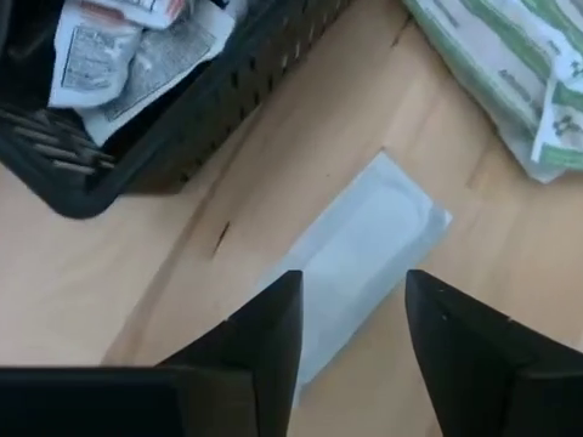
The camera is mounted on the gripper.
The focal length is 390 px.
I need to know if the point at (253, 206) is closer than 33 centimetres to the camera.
Yep.

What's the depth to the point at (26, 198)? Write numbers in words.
Fifteen centimetres.

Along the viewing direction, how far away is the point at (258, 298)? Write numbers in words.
Nine centimetres.

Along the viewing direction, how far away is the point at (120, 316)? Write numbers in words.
Thirteen centimetres.

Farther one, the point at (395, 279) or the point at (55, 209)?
The point at (395, 279).

